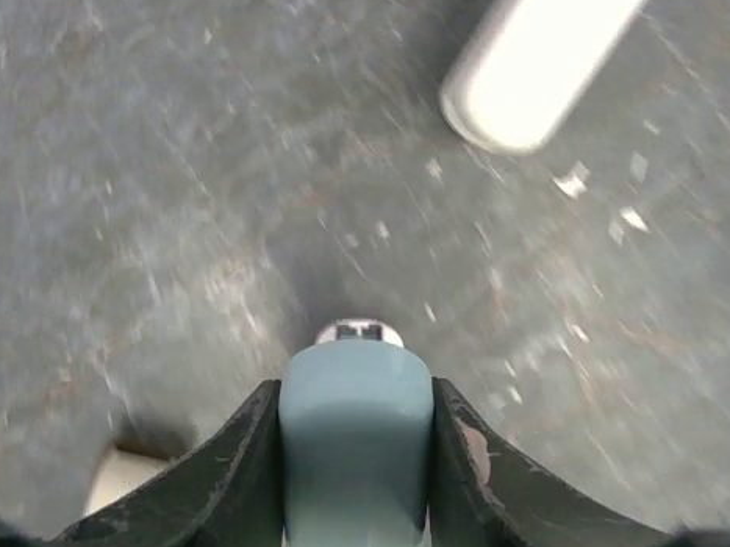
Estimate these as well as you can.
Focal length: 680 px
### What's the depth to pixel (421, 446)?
12.0 cm

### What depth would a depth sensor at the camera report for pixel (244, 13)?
21.2 cm

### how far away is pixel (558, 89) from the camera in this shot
18.3 cm

